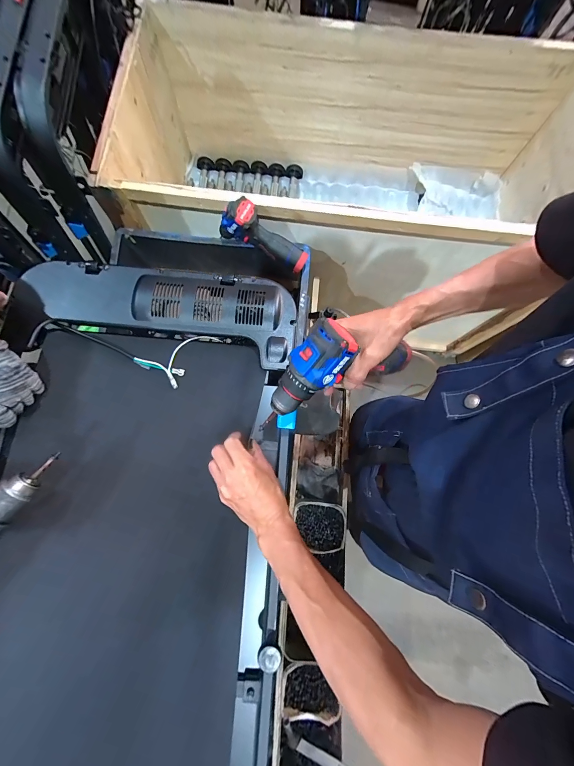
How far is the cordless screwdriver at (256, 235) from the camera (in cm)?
69.0
